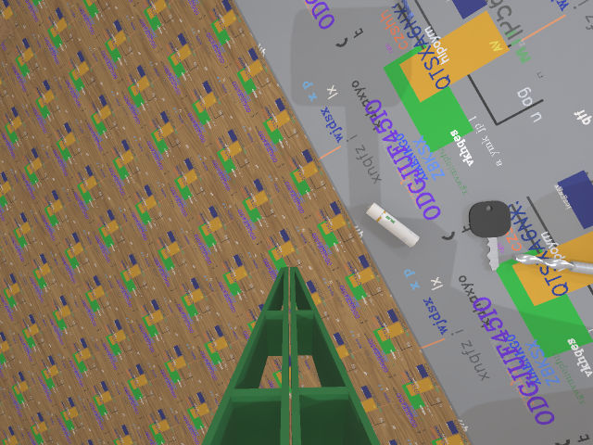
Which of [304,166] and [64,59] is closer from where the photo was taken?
[304,166]

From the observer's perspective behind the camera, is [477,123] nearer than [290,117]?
Yes

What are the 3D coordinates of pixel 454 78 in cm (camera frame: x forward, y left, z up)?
(23.1, -11.8, 10.8)

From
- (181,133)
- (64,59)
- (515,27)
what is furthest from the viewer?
(64,59)

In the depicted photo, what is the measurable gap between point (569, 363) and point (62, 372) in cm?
171.9

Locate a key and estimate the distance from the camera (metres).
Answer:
(490, 225), 0.229 metres

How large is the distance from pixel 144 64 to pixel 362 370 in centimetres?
134.4

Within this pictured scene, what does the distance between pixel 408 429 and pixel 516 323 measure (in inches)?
39.85

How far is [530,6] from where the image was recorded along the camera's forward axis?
217mm

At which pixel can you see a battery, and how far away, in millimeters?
(392, 224), 237 millimeters

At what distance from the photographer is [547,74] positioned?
21.8 cm

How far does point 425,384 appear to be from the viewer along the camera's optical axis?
99.5cm

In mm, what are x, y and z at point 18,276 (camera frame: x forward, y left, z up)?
(1348, 1215, -237)

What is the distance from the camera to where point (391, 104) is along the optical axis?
24.2cm

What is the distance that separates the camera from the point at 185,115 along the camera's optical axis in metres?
1.12

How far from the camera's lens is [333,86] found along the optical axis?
251 millimetres

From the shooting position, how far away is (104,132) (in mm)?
1204

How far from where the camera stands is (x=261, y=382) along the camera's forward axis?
1.12 m

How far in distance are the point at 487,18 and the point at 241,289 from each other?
3.388 feet

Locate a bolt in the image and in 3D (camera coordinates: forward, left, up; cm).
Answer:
(408, 10), at (23.2, -8.4, 15.9)
